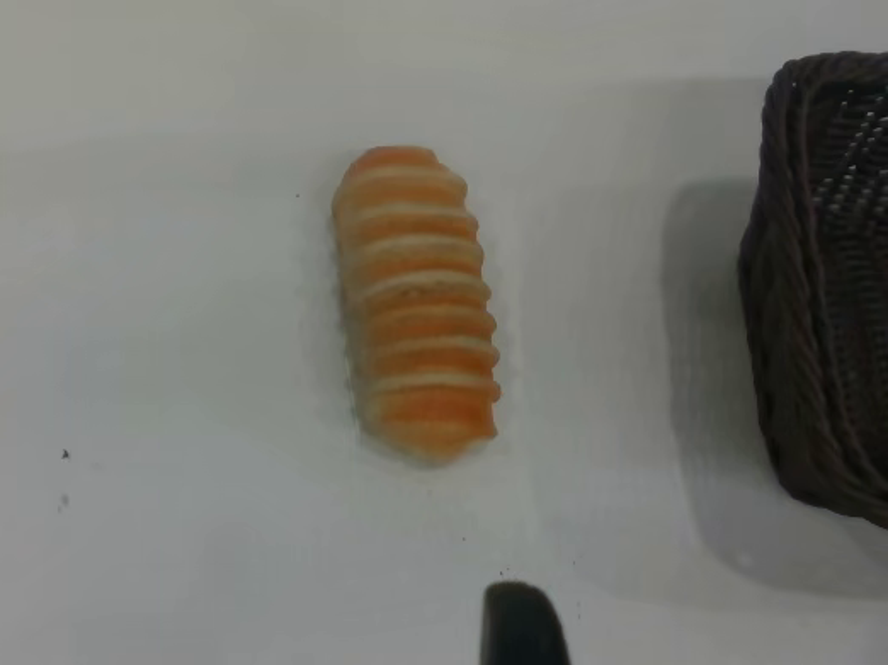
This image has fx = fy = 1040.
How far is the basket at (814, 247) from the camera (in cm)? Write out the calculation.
Actual size ~ 18.2 cm
Opposite edges: (813, 56), (813, 504)
Size in the image = 504 - 56 = 448 px
Depth = focal length * actual size / size in the image = 1040 * 18.2 / 448 = 42.2 cm
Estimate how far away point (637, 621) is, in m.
0.433
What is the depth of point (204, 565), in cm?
43.3
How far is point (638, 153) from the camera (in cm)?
51.5
